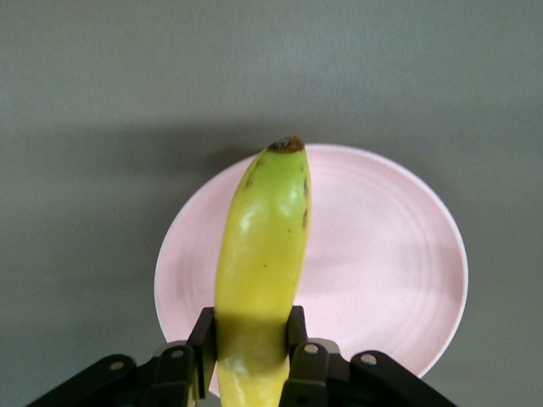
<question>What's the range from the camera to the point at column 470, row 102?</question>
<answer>Roughly 0.196 metres.</answer>
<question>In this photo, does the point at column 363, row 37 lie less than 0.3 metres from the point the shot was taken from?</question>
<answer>Yes.</answer>
